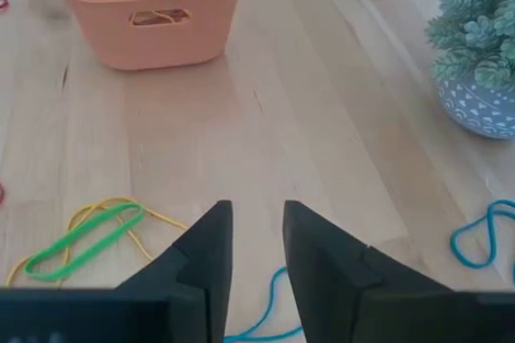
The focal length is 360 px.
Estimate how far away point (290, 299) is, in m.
0.222
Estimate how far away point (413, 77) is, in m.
0.344
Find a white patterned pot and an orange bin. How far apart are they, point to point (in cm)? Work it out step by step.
White patterned pot: at (483, 110), depth ~ 27.1 cm
Orange bin: at (133, 47), depth ~ 29.3 cm
Difference across the image ~ 27.9 cm
Depth difference = 29.3 - 27.1 = 2.2 cm
Distance = sqrt(difference across the image**2 + depth difference**2) = sqrt(27.9**2 + 2.2**2) = 28.0 cm
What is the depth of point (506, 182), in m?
0.281
